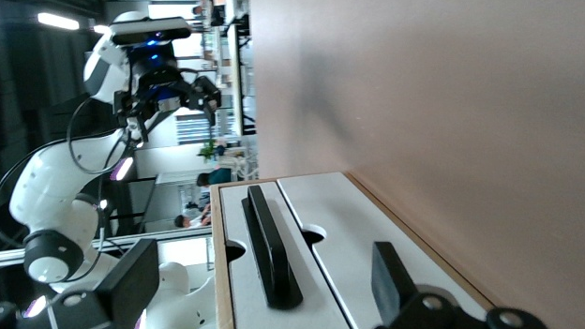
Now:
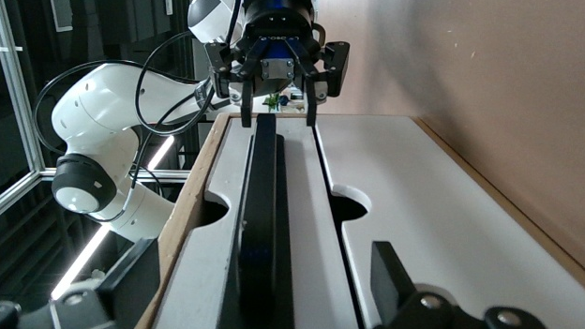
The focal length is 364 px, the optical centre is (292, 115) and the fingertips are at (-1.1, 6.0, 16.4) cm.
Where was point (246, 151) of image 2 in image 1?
[241, 210]
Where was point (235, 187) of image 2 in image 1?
[244, 235]
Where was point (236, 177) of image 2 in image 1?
[242, 228]
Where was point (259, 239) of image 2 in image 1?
[281, 253]
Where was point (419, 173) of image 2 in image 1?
[351, 211]
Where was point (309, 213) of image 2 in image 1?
[293, 244]
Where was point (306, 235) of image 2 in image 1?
[295, 255]
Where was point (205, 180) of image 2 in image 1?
[224, 233]
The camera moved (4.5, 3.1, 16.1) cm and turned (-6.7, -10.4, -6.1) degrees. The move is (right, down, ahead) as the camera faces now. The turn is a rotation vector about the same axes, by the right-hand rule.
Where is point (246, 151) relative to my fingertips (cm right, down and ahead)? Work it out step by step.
Match in image 1: (241, 210)
Lens distortion: small
Without the rotation = (241, 210) rotated by (6.7, 10.4, 6.1) degrees = (301, 163)
Parallax in x = 301 − 246 = 55 px
Pixels from centre = 301 − 292 = 9 px
Depth = (focal length × move right − pixels from centre × move ahead) / parallax = (364 × 4.5 − 9 × 16.1) / 55 = (1638 − 144.9) / 55 = 1493.1 / 55 = 27.1 cm
Right of the camera = (x − centre x) × depth / focal length = (246 − 292) × 27.1 / 364 = -3.4 cm
Down from the camera = (y − centre y) × depth / focal length = (151 − 115) × 27.1 / 364 = 2.7 cm
Offset = (right, down, depth) − fingertips = (-3.4, 2.7, 27.1) − (-1.1, 6.0, 16.4) = (-2.3, -3.3, 10.7) cm
Between the fingers? no
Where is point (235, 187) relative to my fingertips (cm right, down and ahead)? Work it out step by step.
Match in image 1: (244, 235)
Lens distortion: small
Without the rotation = (244, 235) rotated by (6.7, 10.4, 6.1) degrees = (301, 186)
Parallax in x = 301 − 235 = 66 px
Pixels from centre = 301 − 292 = 9 px
Depth = (focal length × move right − pixels from centre × move ahead) / parallax = (364 × 4.5 − 9 × 16.1) / 66 = (1638 − 144.9) / 66 = 1493.1 / 66 = 22.6 cm
Right of the camera = (x − centre x) × depth / focal length = (235 − 292) × 22.6 / 364 = -3.5 cm
Down from the camera = (y − centre y) × depth / focal length = (187 − 115) × 22.6 / 364 = 4.5 cm
Offset = (right, down, depth) − fingertips = (-3.5, 4.5, 22.6) − (-1.1, 6.0, 16.4) = (-2.4, -1.5, 6.2) cm
Between the fingers? no
